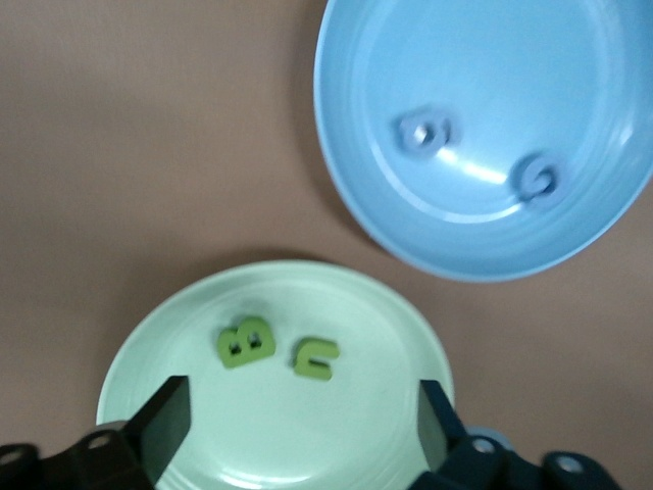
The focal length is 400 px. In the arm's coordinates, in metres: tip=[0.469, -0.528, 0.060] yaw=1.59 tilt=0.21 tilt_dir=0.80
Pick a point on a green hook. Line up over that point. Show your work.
Green hook: at (312, 358)
Going straight down, the gripper lands at: (295, 336)
Gap right in the picture ≈ 0.010 m
Gap up in the picture ≈ -0.016 m
Picture right, in the arm's axes = (cos(yaw), sin(yaw)) = (cos(1.59), sin(1.59)) = (-0.019, 1.000)
Picture up, in the arm's axes = (-sin(yaw), cos(yaw)) = (-1.000, -0.019)
Move = gap right * picture right + gap up * picture up = 0.010 * (-0.019, 1.000) + (-0.016) * (-1.000, -0.019) = (0.016, 0.010) m
New position = tip + move = (0.469, -0.528) + (0.016, 0.010) = (0.485, -0.518) m
Distance to move = sqrt(0.016^2 + 0.010^2) = 0.019 m
Lined up before moving (within 0.02 m)? 0.019 < 0.02, so yes
